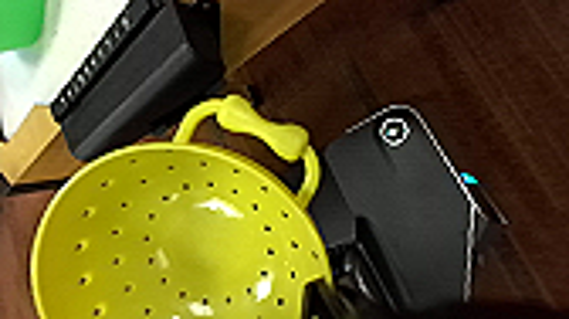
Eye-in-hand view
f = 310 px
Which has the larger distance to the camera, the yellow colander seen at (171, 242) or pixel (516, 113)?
pixel (516, 113)
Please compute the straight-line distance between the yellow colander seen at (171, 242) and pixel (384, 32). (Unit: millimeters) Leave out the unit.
891
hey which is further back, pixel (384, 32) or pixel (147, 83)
pixel (384, 32)
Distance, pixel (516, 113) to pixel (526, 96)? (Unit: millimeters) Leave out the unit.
43
